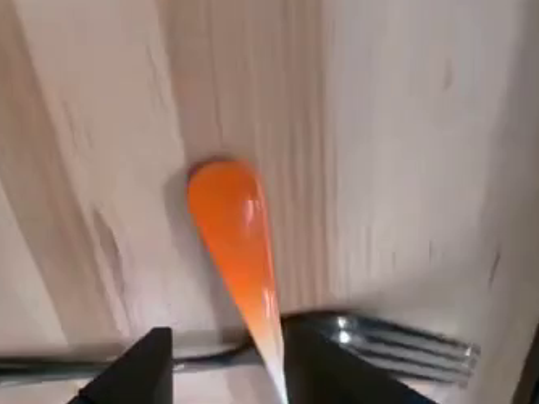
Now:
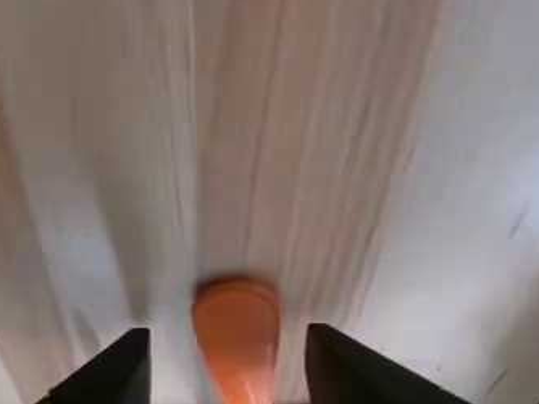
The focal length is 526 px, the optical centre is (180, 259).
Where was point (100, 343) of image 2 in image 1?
[119, 249]
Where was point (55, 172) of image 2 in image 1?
[63, 72]
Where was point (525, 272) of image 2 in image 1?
[474, 136]
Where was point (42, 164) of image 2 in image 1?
[53, 66]
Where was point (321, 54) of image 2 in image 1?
out of view
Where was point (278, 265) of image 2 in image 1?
[253, 149]
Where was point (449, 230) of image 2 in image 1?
[390, 97]
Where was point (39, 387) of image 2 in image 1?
[74, 306]
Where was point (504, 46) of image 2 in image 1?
out of view
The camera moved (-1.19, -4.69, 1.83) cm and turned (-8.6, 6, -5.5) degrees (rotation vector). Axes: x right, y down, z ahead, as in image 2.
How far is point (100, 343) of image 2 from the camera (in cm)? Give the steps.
Same point in image 1: (119, 249)
Lens distortion: small
Without the rotation = (119, 249) rotated by (8.6, -6, 5.5) degrees = (66, 160)
Shift in y = 160 − 343 = -183 px
Pixels from centre = 160 − 259 = -99 px
Depth = (focal length × move down − pixels from centre × move ahead) / shift = (526 × (-4.69) − (-99) × 1.83) / (-183) = (-2466.94 − (-181.17)) / (-183) = -2285.77 / (-183) = 12.5 cm
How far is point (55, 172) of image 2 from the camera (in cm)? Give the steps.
Same point in image 1: (63, 72)
Lens distortion: small
Without the rotation = (63, 72) rotated by (8.6, -6, 5.5) degrees = (17, -44)
Shift in y = -44 − 172 = -216 px
Pixels from centre = -44 − 259 = -303 px
Depth = (focal length × move down − pixels from centre × move ahead) / shift = (526 × (-4.69) − (-303) × 1.83) / (-216) = (-2466.94 − (-554.49)) / (-216) = -1912.45 / (-216) = 8.9 cm
